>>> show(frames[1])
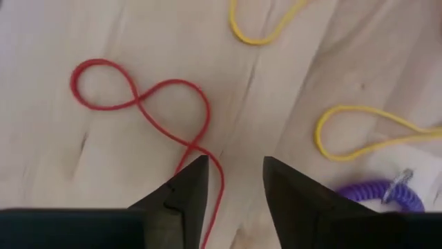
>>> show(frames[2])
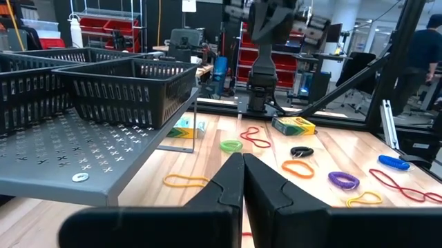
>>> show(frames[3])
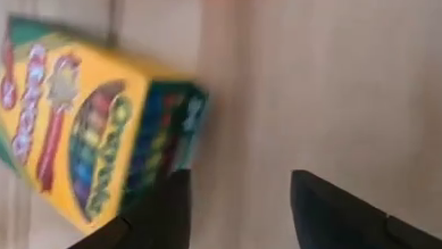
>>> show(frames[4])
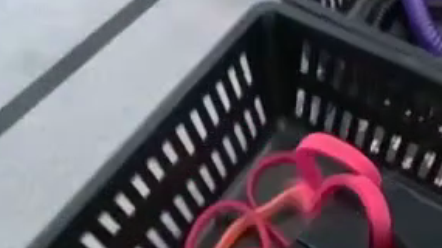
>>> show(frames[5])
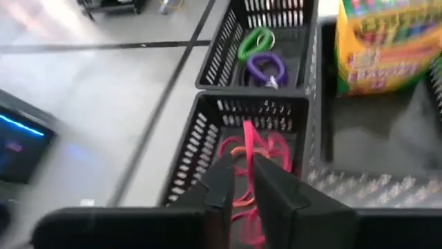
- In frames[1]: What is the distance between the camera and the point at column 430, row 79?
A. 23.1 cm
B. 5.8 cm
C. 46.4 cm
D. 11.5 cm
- D
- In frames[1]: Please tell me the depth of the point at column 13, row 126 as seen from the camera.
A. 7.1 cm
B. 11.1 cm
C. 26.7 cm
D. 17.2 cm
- B
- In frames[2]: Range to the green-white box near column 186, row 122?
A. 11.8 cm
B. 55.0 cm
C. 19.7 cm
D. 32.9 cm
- B
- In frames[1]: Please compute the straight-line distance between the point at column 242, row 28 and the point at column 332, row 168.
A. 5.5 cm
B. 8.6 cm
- B
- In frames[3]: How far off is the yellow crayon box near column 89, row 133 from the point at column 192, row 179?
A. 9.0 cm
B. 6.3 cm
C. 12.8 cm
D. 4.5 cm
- D
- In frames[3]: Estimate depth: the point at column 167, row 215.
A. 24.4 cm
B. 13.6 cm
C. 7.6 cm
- C
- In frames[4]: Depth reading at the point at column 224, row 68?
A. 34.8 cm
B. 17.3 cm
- B
